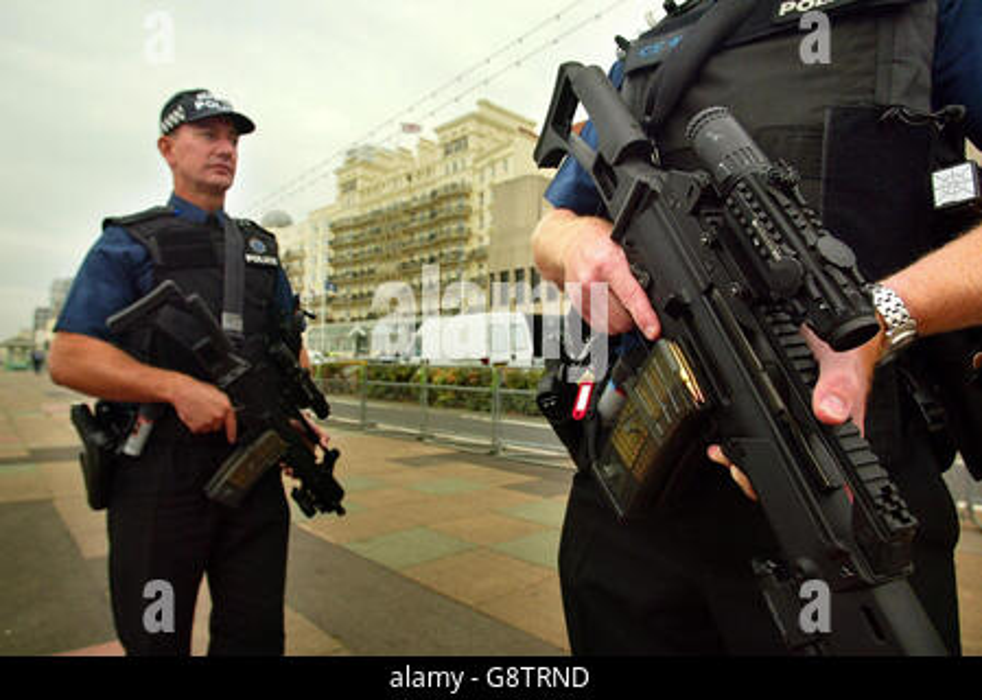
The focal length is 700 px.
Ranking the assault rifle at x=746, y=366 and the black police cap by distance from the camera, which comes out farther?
The black police cap.
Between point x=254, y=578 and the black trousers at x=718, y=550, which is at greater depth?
Point x=254, y=578.
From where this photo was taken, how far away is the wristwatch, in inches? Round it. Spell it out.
Twenty-eight inches.
